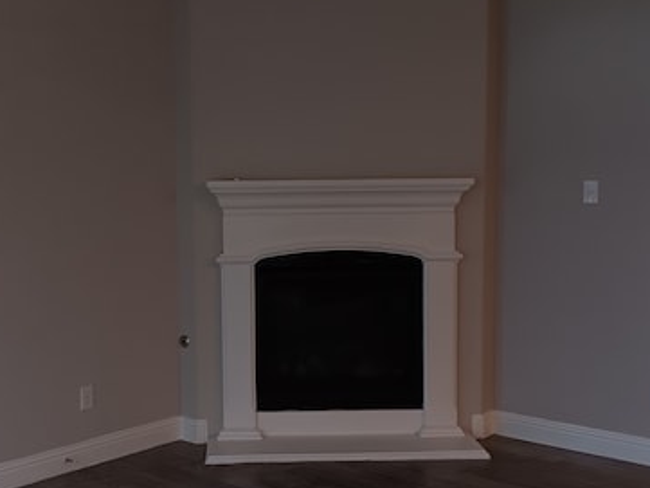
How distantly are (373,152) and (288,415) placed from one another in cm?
150

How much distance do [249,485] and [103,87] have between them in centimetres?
212

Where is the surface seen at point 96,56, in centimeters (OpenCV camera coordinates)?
(-115, -94, 446)

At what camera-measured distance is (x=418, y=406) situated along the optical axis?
16.0 feet

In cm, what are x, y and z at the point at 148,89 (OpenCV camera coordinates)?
(-95, -83, 474)

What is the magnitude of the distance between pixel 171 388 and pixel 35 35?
2.02 metres

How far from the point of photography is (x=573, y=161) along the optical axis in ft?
15.6

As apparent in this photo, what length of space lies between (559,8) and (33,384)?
3299 millimetres

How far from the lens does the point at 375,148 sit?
4.86 meters

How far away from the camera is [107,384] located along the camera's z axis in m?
4.58

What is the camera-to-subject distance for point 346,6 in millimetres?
4806

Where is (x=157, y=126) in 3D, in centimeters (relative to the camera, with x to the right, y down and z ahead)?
(-91, -63, 480)

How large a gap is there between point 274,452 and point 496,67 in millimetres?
2389

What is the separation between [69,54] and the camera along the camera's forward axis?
170 inches

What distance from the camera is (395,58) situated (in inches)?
190

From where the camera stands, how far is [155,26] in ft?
15.6

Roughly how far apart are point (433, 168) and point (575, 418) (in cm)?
153

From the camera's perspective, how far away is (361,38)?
190 inches
